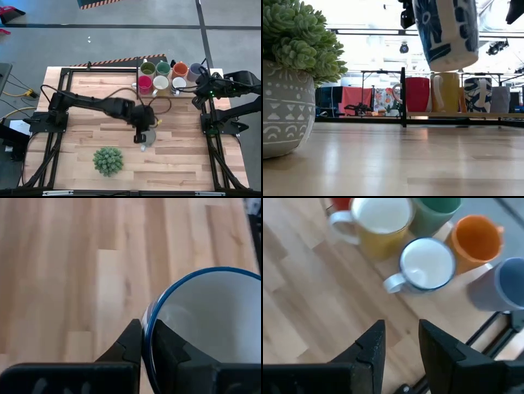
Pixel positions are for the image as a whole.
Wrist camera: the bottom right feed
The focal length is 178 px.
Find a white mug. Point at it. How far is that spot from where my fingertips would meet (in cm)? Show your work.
Where the fingertips would meet: pixel (403, 327), depth: about 10.9 cm
White mug: pixel (424, 265), depth: about 32.8 cm
Forward = object depth - fingertip depth = 32.8 - 10.9 = 21.9 cm
Right of the fingertips: about 5.9 cm
Down from the fingertips: about -7.7 cm
Total distance = sqrt(forward^2 + right^2 + down^2) = sqrt(21.9^2 + 5.9^2 + (-7.7)^2) = 24.0 cm
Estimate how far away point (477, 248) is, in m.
0.343
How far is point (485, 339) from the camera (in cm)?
40.4
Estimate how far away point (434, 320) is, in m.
0.358
